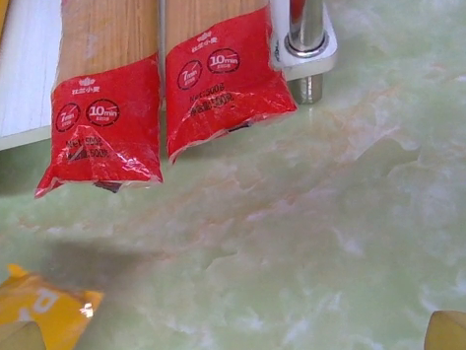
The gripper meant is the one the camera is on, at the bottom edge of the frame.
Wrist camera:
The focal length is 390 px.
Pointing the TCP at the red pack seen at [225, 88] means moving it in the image up.
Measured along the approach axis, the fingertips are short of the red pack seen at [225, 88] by 159 millimetres.
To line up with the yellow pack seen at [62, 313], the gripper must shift left.
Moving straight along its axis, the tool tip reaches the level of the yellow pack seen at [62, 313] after 106 millimetres.
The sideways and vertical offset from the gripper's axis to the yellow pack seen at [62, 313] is 100 millimetres to the left and 93 millimetres down.
